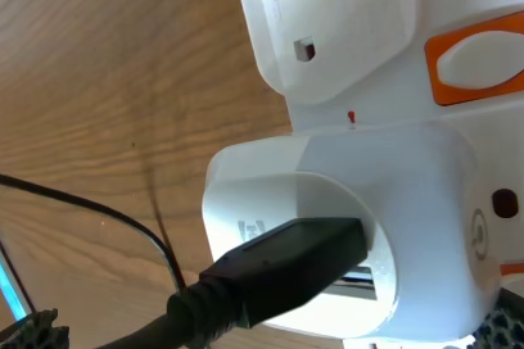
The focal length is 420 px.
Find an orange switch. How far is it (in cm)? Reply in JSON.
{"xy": [488, 55], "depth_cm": 8.8}
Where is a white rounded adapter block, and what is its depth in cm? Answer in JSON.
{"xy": [388, 176], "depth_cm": 7.6}
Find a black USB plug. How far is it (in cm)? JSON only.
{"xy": [271, 273], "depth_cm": 6.1}
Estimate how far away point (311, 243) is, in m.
0.07
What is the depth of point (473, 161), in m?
0.08
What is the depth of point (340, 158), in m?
0.08
